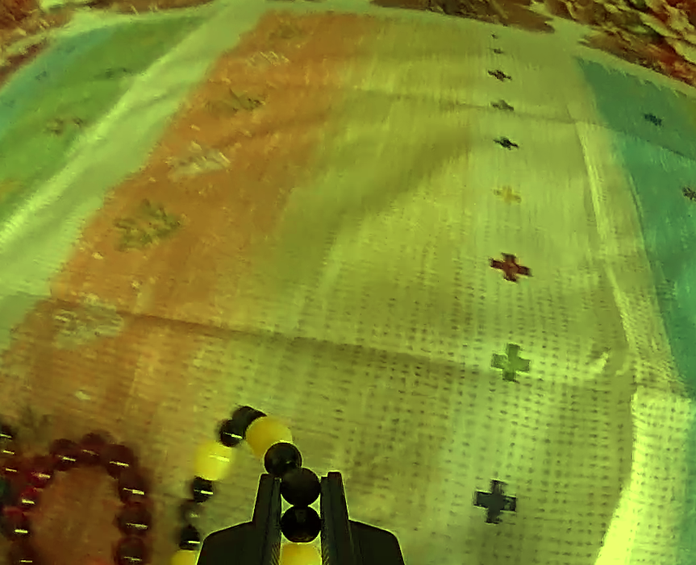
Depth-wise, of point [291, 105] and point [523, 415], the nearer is point [523, 415].
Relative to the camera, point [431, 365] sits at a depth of 0.198 m.
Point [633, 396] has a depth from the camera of 0.181 m.
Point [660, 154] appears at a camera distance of 0.326 m.
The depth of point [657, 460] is 0.164 m.
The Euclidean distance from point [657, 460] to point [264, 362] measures 0.171 m.
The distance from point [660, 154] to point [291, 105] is 0.283 m.
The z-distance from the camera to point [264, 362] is 0.202 m.
